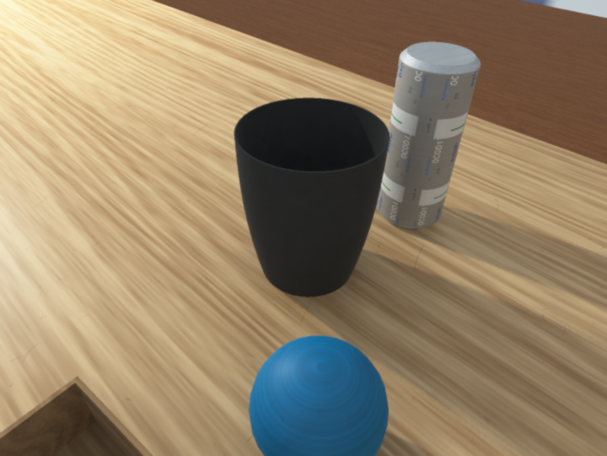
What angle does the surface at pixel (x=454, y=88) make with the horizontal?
90 deg
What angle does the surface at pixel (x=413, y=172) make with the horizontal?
90 deg
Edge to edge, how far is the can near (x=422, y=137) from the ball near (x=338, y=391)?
15.2 centimeters
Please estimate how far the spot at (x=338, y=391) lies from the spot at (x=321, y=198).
10.1 centimeters
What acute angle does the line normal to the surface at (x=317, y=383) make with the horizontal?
79 deg
